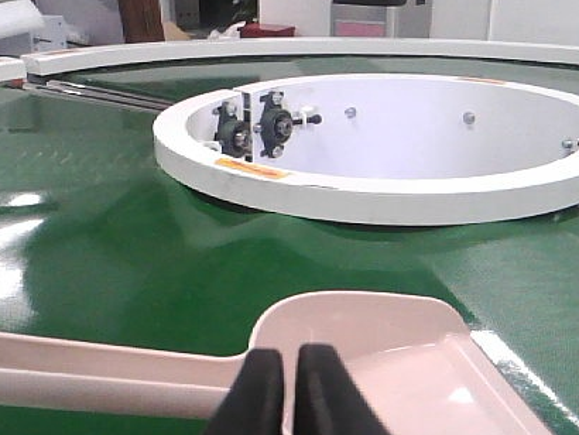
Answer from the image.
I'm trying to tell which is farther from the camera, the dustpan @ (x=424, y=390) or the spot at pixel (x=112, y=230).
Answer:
spot at pixel (x=112, y=230)
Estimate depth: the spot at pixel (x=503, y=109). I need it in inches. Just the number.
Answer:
43.4
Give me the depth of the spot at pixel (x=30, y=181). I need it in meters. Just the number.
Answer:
0.760
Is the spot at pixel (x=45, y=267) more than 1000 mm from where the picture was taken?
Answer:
No.
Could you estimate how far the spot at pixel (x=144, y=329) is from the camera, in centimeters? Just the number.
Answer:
47.3
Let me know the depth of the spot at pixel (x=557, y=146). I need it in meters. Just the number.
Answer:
0.985
